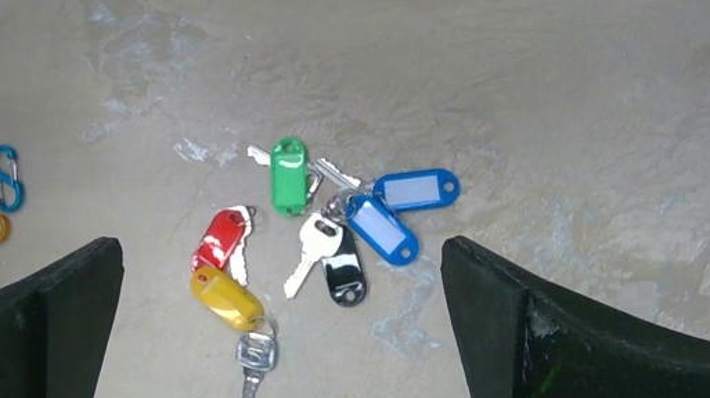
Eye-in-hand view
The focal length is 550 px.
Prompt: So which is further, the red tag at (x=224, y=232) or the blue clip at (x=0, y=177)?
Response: The blue clip sits farther back.

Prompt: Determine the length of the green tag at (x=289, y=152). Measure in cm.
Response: Approximately 5 centimetres.

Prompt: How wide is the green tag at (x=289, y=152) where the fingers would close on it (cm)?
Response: 2 centimetres

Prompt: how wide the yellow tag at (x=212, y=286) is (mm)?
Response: Maybe 20 millimetres.

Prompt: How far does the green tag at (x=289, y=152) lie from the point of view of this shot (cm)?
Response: Around 34 centimetres.

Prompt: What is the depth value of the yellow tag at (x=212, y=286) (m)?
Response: Somewhere near 0.33 metres.

